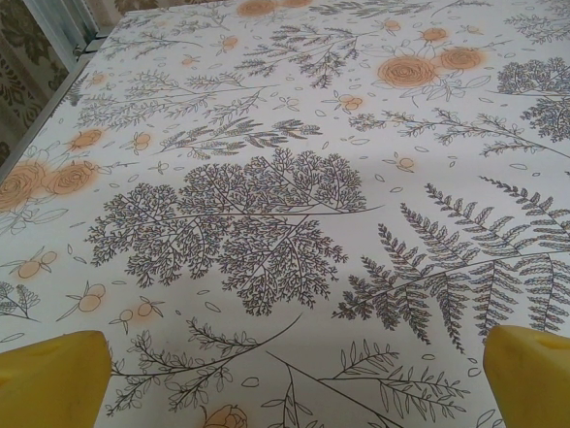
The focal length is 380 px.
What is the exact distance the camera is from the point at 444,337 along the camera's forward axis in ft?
0.504

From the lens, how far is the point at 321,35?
0.317 metres

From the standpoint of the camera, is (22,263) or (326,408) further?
(22,263)

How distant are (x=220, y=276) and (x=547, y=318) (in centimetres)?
14.3

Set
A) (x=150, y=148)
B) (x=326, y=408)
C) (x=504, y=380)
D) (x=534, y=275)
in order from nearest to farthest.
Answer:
(x=504, y=380), (x=326, y=408), (x=534, y=275), (x=150, y=148)

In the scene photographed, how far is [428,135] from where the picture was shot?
226 millimetres

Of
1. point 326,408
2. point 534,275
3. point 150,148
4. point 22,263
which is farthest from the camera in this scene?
point 150,148

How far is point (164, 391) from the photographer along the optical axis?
0.512 ft

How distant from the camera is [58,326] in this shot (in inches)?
7.12

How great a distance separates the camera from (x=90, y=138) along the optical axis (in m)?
0.271

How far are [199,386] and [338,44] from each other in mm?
268

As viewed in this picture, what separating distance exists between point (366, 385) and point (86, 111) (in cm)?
28.0

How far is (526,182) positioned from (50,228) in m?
0.267

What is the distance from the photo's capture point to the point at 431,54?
277 mm

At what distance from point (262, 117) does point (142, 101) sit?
0.104m

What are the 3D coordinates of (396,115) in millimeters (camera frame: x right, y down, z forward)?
(72, -63, 240)

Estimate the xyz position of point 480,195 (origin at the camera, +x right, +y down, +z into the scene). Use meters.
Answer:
(0.101, -0.010, 0.194)

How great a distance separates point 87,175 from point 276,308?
0.161 m

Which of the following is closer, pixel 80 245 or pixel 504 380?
pixel 504 380

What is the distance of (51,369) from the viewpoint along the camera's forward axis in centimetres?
7.5

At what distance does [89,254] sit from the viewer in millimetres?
205

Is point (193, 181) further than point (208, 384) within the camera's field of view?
Yes

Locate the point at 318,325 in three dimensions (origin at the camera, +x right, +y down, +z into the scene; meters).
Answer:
(0.014, 0.048, 0.164)
